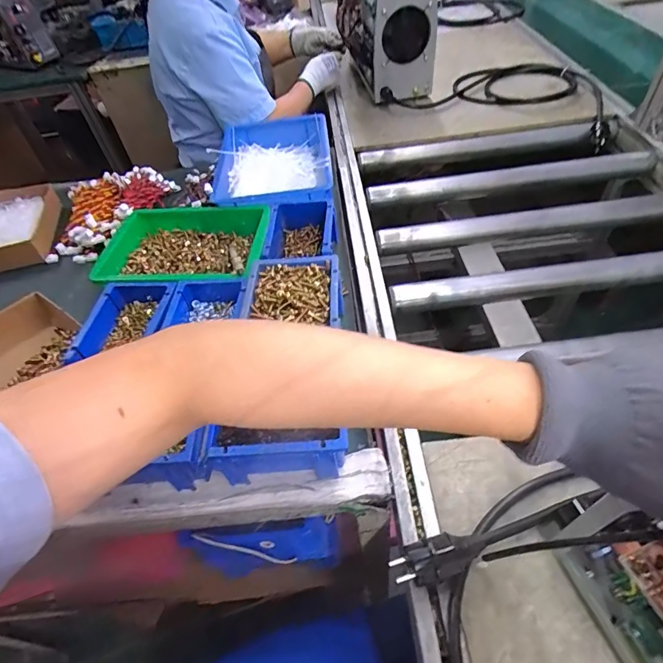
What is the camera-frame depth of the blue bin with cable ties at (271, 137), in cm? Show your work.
Edge pixels: (214, 169), (331, 169)
Actual size across the line of sight ~ 22.6 cm
Apparent size = 331 - 214 = 117 px
Focal length ~ 420 px
Depth = focal length * actual size / apparent size = 420 * 22.6 / 117 = 81.1 cm
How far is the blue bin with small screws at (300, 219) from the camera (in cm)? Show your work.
Edge pixels: (266, 234), (336, 234)
Actual size across the line of sight ~ 11.0 cm
Apparent size = 336 - 266 = 70 px
Depth = focal length * actual size / apparent size = 420 * 11.0 / 70 = 66.0 cm
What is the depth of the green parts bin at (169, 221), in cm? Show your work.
Edge pixels: (103, 250), (264, 242)
Actual size across the line of sight ~ 25.4 cm
Apparent size = sqrt((264 - 103)**2 + (250 - 242)**2) = 161 px
Depth = focal length * actual size / apparent size = 420 * 25.4 / 161 = 66.3 cm
